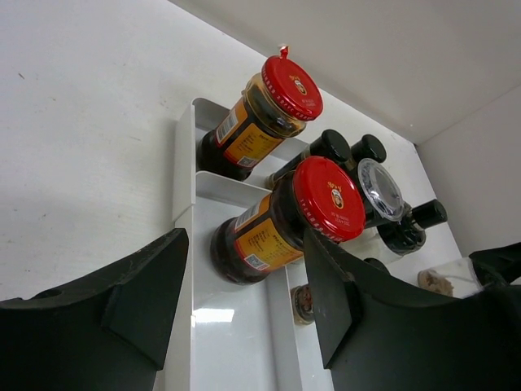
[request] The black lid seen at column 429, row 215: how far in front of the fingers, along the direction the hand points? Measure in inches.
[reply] 4.1 in.
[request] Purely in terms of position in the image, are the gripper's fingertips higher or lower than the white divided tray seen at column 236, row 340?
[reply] Higher.
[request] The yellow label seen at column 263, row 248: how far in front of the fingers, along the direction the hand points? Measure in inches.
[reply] 1.8 in.
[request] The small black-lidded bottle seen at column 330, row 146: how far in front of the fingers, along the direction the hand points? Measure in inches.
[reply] 6.6 in.
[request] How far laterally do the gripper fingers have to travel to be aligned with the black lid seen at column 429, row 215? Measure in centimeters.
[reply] Right 17.7 cm.
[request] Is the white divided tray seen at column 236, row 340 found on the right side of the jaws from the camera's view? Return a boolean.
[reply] False
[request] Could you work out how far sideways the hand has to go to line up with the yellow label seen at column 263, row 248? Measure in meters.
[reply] Right 0.012 m.
